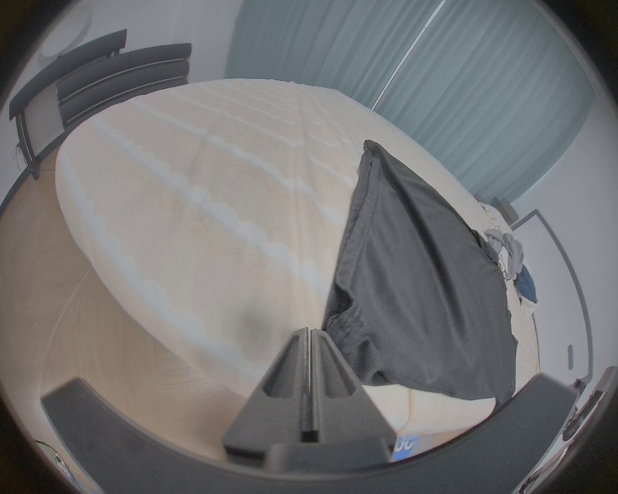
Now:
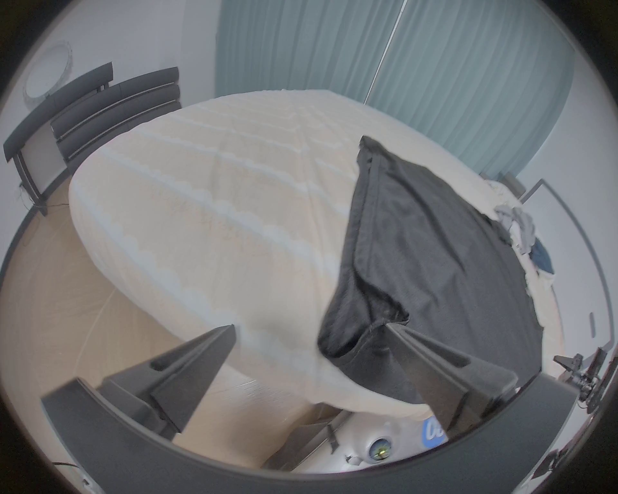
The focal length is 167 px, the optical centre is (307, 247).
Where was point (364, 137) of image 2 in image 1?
[367, 141]
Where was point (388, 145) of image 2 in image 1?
[389, 152]
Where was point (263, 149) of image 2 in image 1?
[256, 137]
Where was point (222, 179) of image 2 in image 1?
[205, 164]
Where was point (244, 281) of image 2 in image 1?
[209, 281]
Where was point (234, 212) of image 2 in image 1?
[211, 202]
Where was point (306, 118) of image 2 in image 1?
[309, 113]
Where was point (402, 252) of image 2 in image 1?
[388, 267]
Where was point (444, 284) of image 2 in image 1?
[428, 305]
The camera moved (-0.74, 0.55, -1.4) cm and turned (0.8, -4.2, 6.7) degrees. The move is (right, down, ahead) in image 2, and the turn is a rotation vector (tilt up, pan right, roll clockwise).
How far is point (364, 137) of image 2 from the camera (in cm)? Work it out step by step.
Match in image 1: (367, 141)
Lens distortion: too large to triangulate
Estimated depth ≈ 31.3 cm
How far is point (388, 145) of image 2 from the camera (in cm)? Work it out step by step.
Match in image 1: (389, 152)
Lens distortion: too large to triangulate
Estimated depth ≈ 37.6 cm
